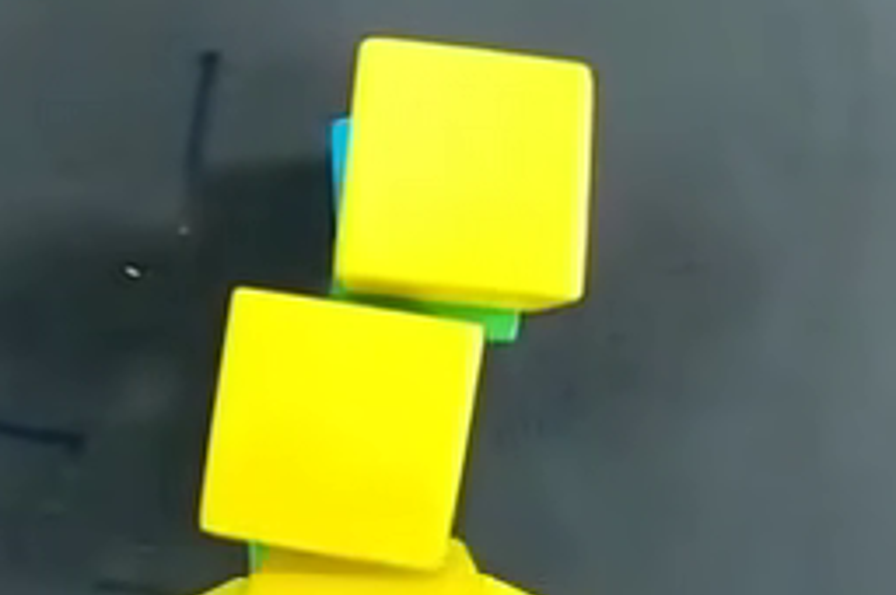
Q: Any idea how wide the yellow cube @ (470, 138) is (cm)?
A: 2.9 centimeters.
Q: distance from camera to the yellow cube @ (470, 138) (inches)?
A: 3.4 inches.
